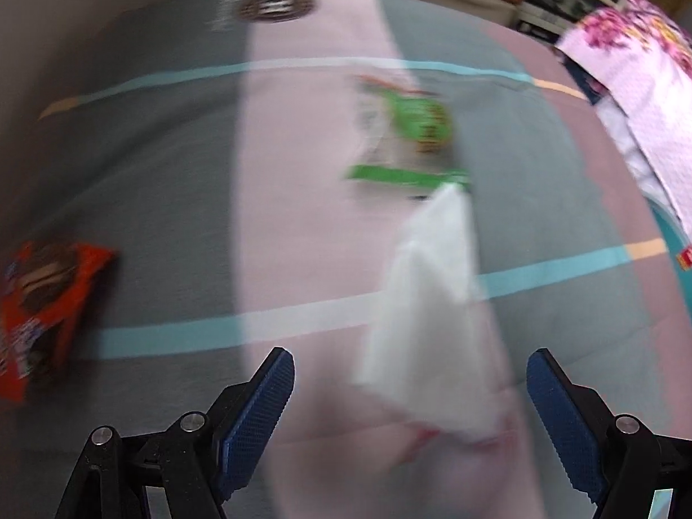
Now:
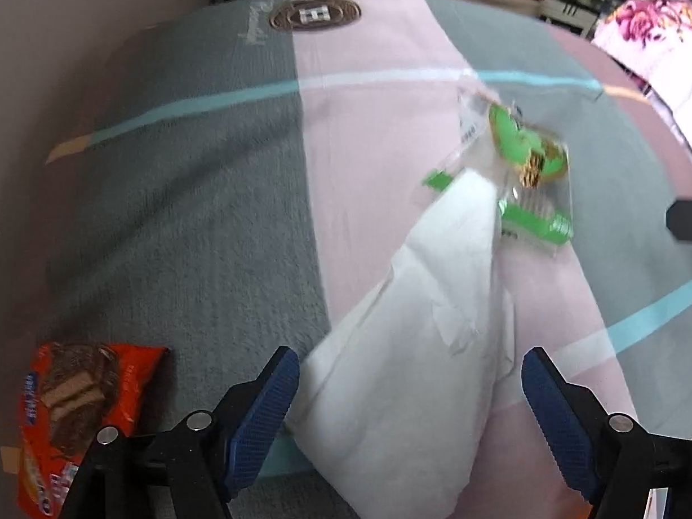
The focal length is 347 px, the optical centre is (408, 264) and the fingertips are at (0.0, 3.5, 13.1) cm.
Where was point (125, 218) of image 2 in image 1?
[97, 160]
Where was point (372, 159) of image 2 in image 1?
[292, 126]
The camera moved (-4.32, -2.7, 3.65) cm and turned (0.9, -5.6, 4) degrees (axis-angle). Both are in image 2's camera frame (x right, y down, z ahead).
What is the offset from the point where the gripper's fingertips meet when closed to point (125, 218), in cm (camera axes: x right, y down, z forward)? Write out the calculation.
In image 1: (97, 160)
Lens distortion: too large to triangulate
Estimated depth ≈ 13.2 cm
Right of the camera ≈ -14.4 cm
Down from the camera ≈ -2.3 cm
From the fingertips = (right, down, depth) - fingertips = (-14.4, -2.3, 13.2) - (0.0, 3.5, 13.1) = (-14.4, -5.8, 0.1) cm
Between the fingers? no
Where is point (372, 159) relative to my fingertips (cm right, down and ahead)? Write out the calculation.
In image 1: (292, 126)
Lens distortion: too large to triangulate
Estimated depth ≈ 17.6 cm
Right of the camera ≈ -1.9 cm
Down from the camera ≈ -5.5 cm
From the fingertips = (right, down, depth) - fingertips = (-1.9, -5.5, 17.6) - (0.0, 3.5, 13.1) = (-1.9, -9.0, 4.5) cm
Between the fingers? no
